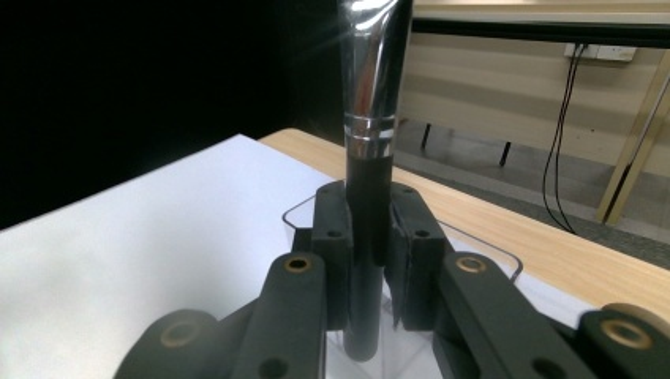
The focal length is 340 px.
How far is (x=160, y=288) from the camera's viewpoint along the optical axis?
308mm

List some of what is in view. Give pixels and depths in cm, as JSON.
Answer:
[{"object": "makeup brush", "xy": [367, 190], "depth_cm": 7.6}]

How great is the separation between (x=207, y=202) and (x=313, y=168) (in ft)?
0.52

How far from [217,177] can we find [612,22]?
0.82m

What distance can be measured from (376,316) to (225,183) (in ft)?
1.27

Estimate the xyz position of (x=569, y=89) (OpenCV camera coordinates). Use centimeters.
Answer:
(76.3, -32.2, 110.3)

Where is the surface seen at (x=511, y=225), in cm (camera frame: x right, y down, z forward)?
(19.0, 3.9, 36.8)

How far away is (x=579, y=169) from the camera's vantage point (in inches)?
60.65

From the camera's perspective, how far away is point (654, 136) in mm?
1032

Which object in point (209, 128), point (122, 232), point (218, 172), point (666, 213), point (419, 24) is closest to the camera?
point (122, 232)

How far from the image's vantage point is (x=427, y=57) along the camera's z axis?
1383 millimetres

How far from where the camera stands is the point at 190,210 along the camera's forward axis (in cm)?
40.6

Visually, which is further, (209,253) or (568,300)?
(209,253)

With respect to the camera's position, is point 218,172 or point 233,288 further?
point 218,172

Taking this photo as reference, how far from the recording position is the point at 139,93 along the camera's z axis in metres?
0.72

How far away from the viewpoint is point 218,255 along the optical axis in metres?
0.34

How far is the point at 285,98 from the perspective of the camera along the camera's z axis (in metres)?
1.01

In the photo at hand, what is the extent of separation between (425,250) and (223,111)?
0.88 meters
